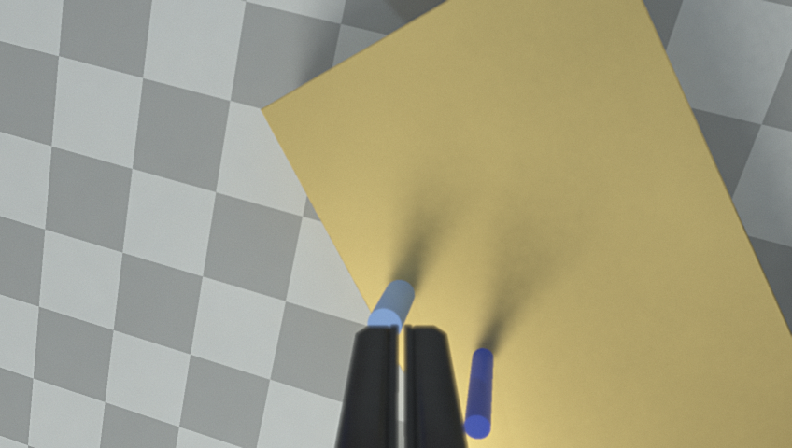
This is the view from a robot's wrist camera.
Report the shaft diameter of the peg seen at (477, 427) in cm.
0.6
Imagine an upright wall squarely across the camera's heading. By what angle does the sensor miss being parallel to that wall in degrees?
73
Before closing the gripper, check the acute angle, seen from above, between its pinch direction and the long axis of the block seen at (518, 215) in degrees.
62
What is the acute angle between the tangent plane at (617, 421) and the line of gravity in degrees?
90
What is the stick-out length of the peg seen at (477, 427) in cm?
3.5
